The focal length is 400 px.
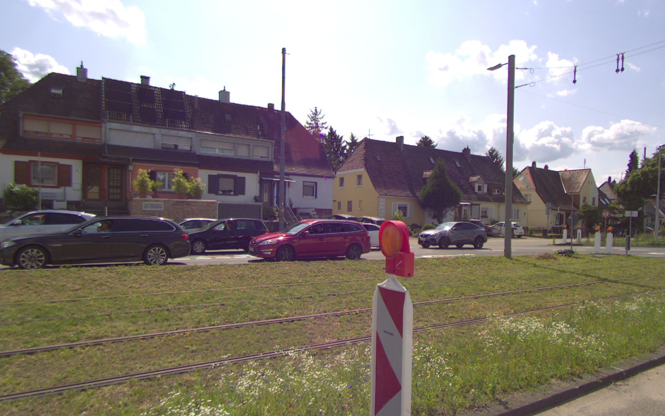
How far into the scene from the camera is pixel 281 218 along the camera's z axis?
1017 inches

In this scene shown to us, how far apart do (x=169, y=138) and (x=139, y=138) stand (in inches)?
76.4

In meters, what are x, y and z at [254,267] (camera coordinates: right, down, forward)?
(-2.21, 1.64, 11.27)

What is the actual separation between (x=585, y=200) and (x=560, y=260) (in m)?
51.9

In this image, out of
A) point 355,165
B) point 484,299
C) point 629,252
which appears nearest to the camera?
point 484,299

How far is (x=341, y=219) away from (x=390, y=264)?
13172 millimetres

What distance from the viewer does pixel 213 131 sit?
3044 centimetres

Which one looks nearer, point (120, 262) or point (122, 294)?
point (122, 294)

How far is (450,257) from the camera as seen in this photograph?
1568 centimetres

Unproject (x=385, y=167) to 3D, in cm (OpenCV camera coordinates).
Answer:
(541, -398, 4094)

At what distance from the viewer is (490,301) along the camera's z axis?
811 cm

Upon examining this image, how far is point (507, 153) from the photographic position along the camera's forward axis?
17.9m

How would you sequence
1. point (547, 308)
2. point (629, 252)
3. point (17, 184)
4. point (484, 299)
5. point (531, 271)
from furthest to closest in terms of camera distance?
point (17, 184)
point (629, 252)
point (531, 271)
point (484, 299)
point (547, 308)

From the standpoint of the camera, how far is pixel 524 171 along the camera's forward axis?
57.4 m

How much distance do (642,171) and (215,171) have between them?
4162cm

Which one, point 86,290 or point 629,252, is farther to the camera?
point 629,252

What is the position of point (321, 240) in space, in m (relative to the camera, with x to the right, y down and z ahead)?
(-0.42, 1.13, 14.41)

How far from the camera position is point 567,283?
35.0ft

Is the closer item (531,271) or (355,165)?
(531,271)

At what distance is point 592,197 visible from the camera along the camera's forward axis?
61.5m

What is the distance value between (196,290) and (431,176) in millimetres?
33264

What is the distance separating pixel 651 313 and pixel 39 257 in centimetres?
1322

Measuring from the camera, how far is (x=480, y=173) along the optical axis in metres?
49.2
